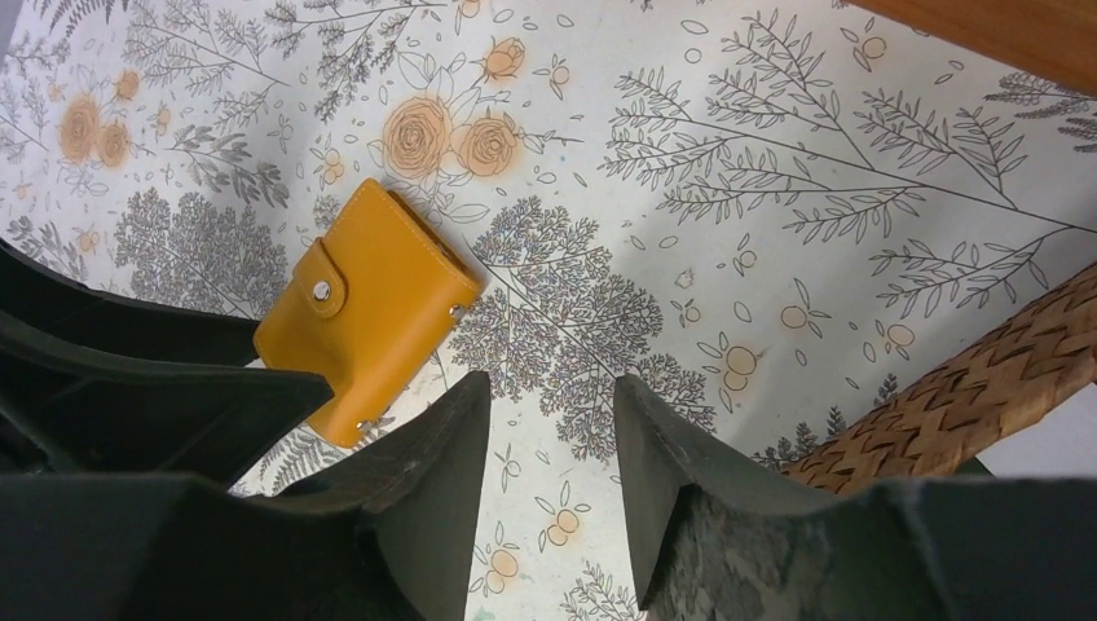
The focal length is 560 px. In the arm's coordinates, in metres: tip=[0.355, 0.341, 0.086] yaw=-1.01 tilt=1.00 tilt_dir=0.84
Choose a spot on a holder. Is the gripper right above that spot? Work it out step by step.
Holder: pixel (369, 311)
Going straight down, the gripper lands at: (631, 374)
Gap right in the image ≈ -0.112 m
Gap up in the image ≈ 0.028 m
Image right, in the arm's axes = (cos(yaw), sin(yaw)) = (cos(-1.01), sin(-1.01)) = (0.532, -0.847)
Image up, in the arm's axes = (-sin(yaw), cos(yaw)) = (0.847, 0.532)
Move = gap right × image right + gap up × image up = -0.112 × (0.532, -0.847) + 0.028 × (0.847, 0.532) = (-0.036, 0.110) m
Target = tip + move = (0.355, 0.341) + (-0.036, 0.110) = (0.319, 0.451) m
Distance to move = √((-0.036)² + 0.110²) = 0.116 m
Lined up (within 0.02 m)? 0.116 ≥ 0.02, so no
